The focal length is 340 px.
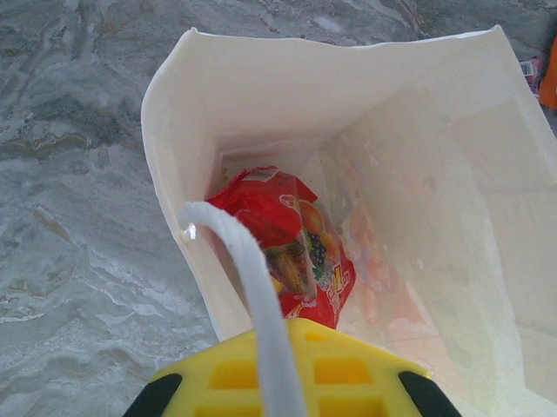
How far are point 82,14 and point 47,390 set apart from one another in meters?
0.388

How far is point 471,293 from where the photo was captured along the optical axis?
0.204 m

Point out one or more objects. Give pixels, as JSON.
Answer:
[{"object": "white wall", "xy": [418, 130]}, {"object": "red packet", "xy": [283, 243]}]

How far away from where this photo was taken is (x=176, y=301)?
360 millimetres

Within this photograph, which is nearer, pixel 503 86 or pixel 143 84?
pixel 503 86

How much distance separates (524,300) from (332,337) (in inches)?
5.84

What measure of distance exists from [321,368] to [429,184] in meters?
0.165

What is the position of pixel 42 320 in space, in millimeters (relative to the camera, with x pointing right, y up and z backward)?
(-243, -112, -340)

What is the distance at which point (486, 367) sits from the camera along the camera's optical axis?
199mm

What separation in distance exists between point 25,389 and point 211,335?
187 mm

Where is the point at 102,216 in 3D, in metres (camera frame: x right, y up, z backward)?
(-0.187, -0.008, -0.351)

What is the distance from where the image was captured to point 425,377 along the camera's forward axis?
0.061 metres

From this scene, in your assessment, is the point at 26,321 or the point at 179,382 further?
the point at 26,321

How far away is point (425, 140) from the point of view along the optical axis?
19.3 cm

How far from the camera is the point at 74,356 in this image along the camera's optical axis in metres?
0.344

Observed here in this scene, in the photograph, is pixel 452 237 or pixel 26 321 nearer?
pixel 452 237

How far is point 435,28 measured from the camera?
41.2 cm

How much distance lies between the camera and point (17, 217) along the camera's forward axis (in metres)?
0.339
